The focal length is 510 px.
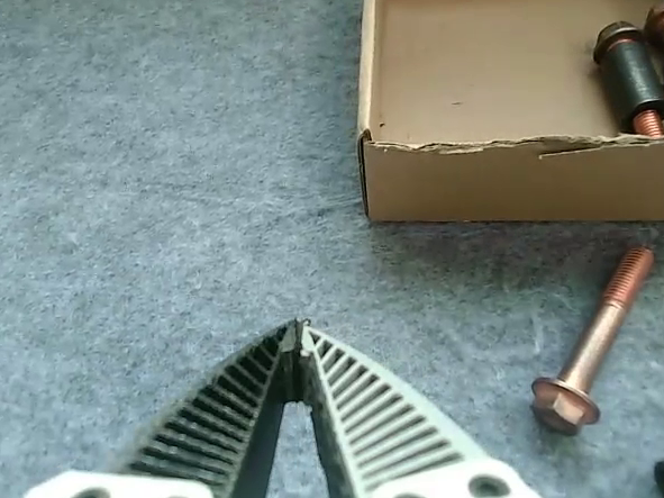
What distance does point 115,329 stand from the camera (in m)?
0.196

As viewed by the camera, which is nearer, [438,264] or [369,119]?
[369,119]

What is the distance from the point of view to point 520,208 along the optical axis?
0.614 ft

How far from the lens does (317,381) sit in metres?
0.108

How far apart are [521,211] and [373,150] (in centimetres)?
6.6

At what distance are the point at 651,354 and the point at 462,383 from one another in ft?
0.204

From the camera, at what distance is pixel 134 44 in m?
0.279

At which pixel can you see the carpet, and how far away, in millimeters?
(141, 154), 239 millimeters

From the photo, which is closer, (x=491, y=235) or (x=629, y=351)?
(x=629, y=351)

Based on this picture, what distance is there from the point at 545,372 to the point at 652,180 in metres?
0.072

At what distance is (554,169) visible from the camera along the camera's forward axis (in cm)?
16.3

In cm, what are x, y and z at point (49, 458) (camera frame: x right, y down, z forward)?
(-9.7, 7.2, 17.5)

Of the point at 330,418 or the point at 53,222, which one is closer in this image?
the point at 330,418

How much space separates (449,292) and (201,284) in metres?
0.096

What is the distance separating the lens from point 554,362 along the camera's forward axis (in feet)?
0.555

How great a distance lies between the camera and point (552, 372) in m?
0.168

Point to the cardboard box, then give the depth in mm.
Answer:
(499, 184), 174 mm

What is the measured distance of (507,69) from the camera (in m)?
0.232

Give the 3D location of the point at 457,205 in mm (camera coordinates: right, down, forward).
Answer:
(46, -16, 187)

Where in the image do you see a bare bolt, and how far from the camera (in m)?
(593, 347), 0.161 m
